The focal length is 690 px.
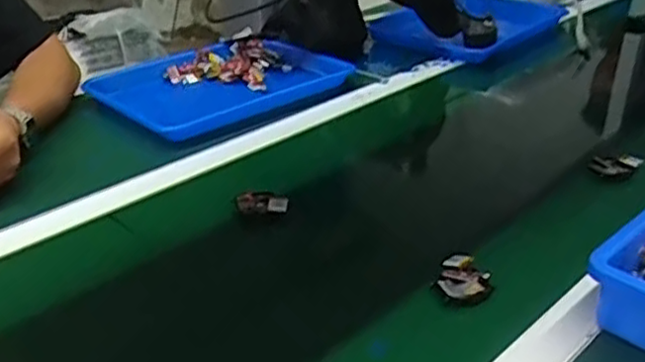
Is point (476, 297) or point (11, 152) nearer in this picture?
point (476, 297)

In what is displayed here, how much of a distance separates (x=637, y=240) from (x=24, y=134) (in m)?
0.65

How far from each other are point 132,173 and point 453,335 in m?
0.55

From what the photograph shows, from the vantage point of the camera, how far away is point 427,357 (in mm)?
1060

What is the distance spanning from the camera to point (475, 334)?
1070 millimetres

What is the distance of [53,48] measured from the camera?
0.96 meters

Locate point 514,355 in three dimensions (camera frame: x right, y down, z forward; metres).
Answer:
(0.145, 0.131, 0.518)

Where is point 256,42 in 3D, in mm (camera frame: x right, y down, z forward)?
(-105, -223, 1104)

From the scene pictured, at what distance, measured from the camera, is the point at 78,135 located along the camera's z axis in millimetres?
885

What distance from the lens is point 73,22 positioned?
227.4 cm

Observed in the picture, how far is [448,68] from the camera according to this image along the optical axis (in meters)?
1.06

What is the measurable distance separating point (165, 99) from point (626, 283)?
0.67 meters

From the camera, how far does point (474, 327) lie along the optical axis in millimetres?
1069

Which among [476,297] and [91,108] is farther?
[91,108]

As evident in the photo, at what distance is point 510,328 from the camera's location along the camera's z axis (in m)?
1.07

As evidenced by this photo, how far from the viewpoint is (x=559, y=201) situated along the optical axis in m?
0.85

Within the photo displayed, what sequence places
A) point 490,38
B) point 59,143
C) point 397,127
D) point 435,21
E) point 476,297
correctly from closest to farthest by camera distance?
point 476,297 < point 59,143 < point 490,38 < point 435,21 < point 397,127

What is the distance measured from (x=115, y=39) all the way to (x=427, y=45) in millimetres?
1457

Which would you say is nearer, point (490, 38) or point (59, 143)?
point (59, 143)

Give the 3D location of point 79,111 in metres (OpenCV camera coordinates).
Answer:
(-0.333, -0.096, 0.946)

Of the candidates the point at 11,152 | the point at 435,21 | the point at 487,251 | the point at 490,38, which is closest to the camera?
the point at 11,152

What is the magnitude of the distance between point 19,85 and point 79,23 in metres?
1.50

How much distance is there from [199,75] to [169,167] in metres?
0.27
